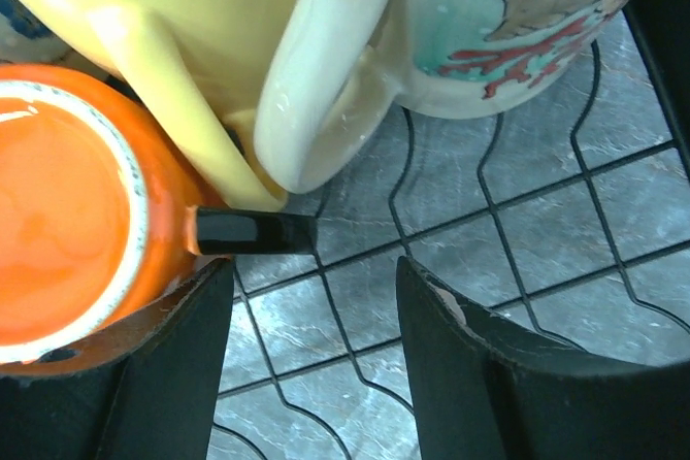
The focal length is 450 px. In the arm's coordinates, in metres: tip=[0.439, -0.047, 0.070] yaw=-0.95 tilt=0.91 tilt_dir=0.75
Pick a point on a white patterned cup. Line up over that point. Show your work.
White patterned cup: pixel (493, 28)
Where the gripper would land: (334, 256)
Offset right in the image ≈ 0.047 m
Offset up in the image ≈ 0.055 m
Image right, in the arm's axes = (cos(yaw), sin(yaw)) = (cos(-0.95), sin(-0.95)) = (0.582, -0.813)
Image up, in the arm's axes = (-sin(yaw), cos(yaw)) = (0.813, 0.582)
Move = offset right · image right + offset up · image up = 0.047 · (0.582, -0.813) + 0.055 · (0.813, 0.582) = (0.072, -0.006) m
Goal = tip + move = (0.439, -0.047) + (0.072, -0.006) = (0.511, -0.053) m
Length of the move = √(0.072² + (-0.006)²) = 0.072 m
Already lined up (within 0.02 m)? 0.072 ≥ 0.02, so no
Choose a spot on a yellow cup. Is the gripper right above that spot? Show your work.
Yellow cup: pixel (184, 37)
Where the gripper would land: (334, 256)
Offset right in the image ≈ -0.021 m
Offset up in the image ≈ 0.059 m
Image right, in the arm's axes = (cos(yaw), sin(yaw)) = (cos(-0.95), sin(-0.95)) = (0.582, -0.813)
Image up, in the arm's axes = (-sin(yaw), cos(yaw)) = (0.813, 0.582)
Move = offset right · image right + offset up · image up = -0.021 · (0.582, -0.813) + 0.059 · (0.813, 0.582) = (0.036, 0.051) m
Goal = tip + move = (0.439, -0.047) + (0.036, 0.051) = (0.475, 0.004) m
Length of the move = √(0.036² + 0.051²) = 0.062 m
Lined up (within 0.02 m)? 0.062 ≥ 0.02, so no
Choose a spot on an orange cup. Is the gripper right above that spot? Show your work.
Orange cup: pixel (3, 218)
Where the gripper would land: (334, 256)
Offset right in the image ≈ -0.071 m
Offset up in the image ≈ 0.018 m
Image right, in the arm's axes = (cos(yaw), sin(yaw)) = (cos(-0.95), sin(-0.95)) = (0.582, -0.813)
Image up, in the arm's axes = (-sin(yaw), cos(yaw)) = (0.813, 0.582)
Move = offset right · image right + offset up · image up = -0.071 · (0.582, -0.813) + 0.018 · (0.813, 0.582) = (-0.027, 0.068) m
Goal = tip + move = (0.439, -0.047) + (-0.027, 0.068) = (0.412, 0.021) m
Length of the move = √((-0.027)² + 0.068²) = 0.073 m
Lined up (within 0.02 m)? 0.073 ≥ 0.02, so no
